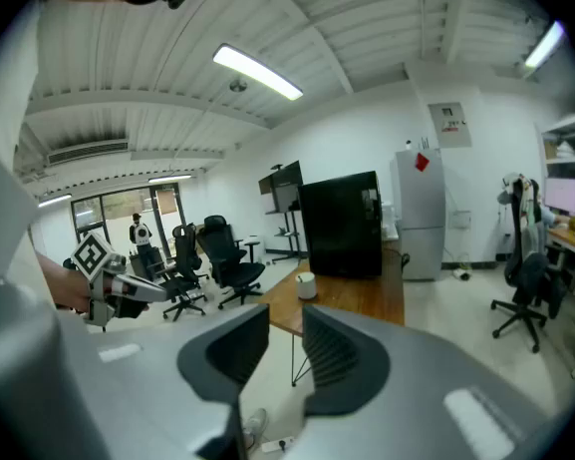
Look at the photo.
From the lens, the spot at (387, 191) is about 188 cm away.
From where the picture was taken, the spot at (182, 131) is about 223 cm away.
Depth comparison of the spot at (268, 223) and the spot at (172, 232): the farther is the spot at (268, 223).
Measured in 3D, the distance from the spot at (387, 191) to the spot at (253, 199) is 276 cm.
